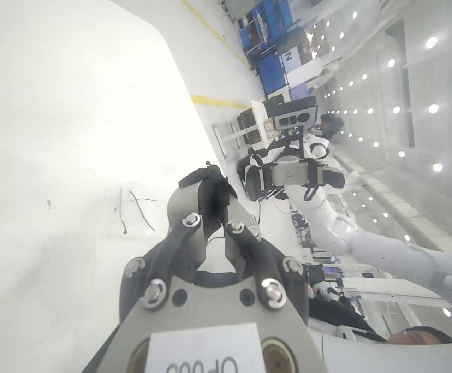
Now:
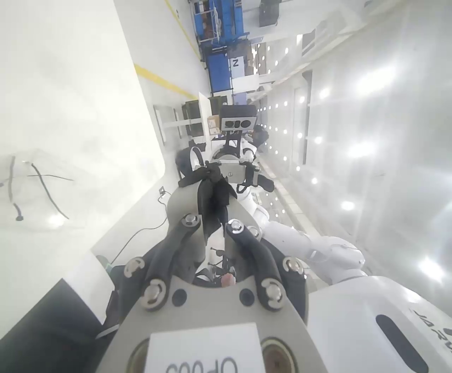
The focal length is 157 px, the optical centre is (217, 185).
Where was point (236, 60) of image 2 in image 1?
[288, 53]
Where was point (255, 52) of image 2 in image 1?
[310, 35]
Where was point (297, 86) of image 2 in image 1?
[380, 50]
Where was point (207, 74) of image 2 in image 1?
[258, 79]
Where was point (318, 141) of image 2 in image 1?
[433, 109]
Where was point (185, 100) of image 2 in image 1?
[240, 112]
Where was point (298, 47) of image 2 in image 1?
[372, 3]
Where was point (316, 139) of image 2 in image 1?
[429, 108]
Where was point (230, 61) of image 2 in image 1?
[282, 57]
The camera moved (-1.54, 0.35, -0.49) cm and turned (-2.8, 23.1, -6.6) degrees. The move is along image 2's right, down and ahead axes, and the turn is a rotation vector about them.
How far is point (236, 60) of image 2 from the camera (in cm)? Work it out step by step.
In image 1: (288, 53)
Lens distortion: small
With the camera's turn undone = (288, 53) rotated by (2.8, -23.1, 6.6) degrees = (235, 60)
Disparity in x = 235 − 236 = -1 px, too small to triangulate
Depth ≈ 502.9 cm
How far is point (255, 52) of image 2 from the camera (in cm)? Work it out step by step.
In image 1: (310, 35)
Lens distortion: small
With the camera's turn undone = (310, 35) rotated by (2.8, -23.1, 6.6) degrees = (254, 52)
Disparity in x = 254 − 255 = -1 px, too small to triangulate
Depth ≈ 527.2 cm
